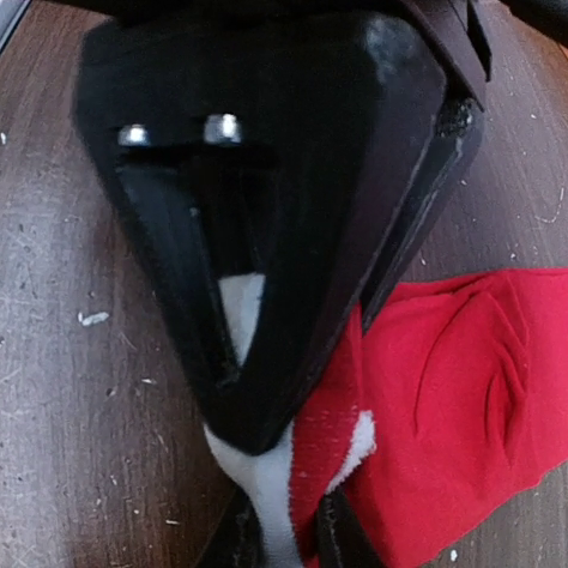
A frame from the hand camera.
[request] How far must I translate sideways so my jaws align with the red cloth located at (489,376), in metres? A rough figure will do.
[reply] 0.07 metres right.
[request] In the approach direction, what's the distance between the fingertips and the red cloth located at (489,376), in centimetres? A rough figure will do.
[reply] About 3 centimetres.
